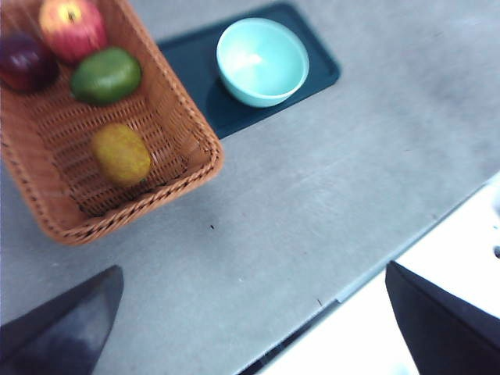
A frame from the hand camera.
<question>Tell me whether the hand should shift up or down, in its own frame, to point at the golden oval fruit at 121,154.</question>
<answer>In the end effector's frame, the vertical direction toward the golden oval fruit at 121,154 is down.</answer>
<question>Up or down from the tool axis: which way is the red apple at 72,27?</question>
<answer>In the gripper frame, pointing straight at the red apple at 72,27 requires the gripper to move up.</answer>
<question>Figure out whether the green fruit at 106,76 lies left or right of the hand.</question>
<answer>I'd say left.</answer>
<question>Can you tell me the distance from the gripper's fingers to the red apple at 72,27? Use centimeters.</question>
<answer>It's 39.6 cm.</answer>
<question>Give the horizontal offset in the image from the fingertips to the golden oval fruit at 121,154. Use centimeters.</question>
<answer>That's 14.3 cm to the left.</answer>
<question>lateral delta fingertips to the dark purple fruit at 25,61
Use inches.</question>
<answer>9.8 in to the left.</answer>
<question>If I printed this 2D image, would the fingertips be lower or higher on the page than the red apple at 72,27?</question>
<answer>In the 2D image, the fingertips appear lower than the red apple at 72,27.</answer>
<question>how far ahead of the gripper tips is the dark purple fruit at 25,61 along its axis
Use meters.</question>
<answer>0.302 m forward.</answer>
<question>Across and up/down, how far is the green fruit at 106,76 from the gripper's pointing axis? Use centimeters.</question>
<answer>You'd move 17.0 cm to the left and 4.8 cm up.</answer>
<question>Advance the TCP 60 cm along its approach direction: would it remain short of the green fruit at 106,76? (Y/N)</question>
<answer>N.</answer>
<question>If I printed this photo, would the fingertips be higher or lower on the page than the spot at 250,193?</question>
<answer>The fingertips are lower in the photo.</answer>
